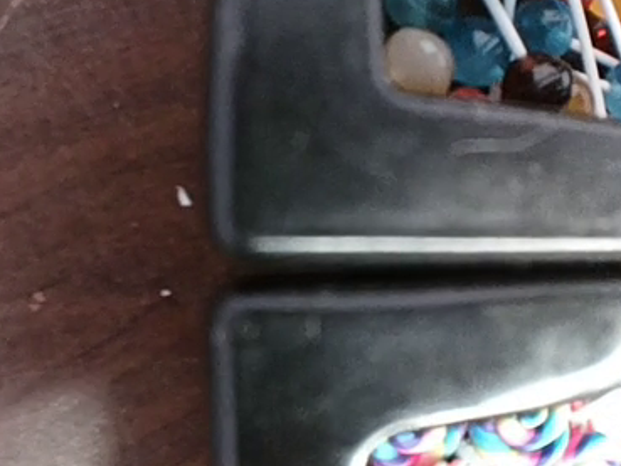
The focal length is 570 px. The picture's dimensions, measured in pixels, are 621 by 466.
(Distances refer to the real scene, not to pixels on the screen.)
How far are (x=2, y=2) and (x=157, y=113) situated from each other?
41 mm

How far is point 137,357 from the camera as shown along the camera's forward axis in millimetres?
122

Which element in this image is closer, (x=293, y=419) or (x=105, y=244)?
(x=293, y=419)

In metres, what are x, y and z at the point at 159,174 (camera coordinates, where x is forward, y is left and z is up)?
(0.118, 0.032, 0.013)

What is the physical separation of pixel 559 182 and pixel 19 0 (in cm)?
10.7

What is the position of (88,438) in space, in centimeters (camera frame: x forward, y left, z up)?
(12.0, 5.2, -4.8)

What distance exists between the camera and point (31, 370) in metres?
0.112

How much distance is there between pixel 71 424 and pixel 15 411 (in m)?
0.014

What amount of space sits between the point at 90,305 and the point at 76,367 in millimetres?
15

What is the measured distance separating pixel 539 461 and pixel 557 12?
0.096 metres

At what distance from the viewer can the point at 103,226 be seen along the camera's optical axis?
115 millimetres

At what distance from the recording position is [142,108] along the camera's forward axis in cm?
11.4

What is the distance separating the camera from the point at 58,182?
10.9cm

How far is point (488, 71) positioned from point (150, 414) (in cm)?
10.5

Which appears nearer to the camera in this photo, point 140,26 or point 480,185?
point 480,185

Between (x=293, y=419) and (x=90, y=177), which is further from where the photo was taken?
(x=90, y=177)

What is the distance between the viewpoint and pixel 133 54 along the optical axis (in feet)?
0.365

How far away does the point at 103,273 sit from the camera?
0.381 feet

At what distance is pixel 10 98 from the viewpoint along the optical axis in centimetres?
10.2

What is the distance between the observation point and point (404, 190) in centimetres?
4.0

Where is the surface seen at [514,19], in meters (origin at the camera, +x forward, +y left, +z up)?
(0.103, -0.041, 0.043)
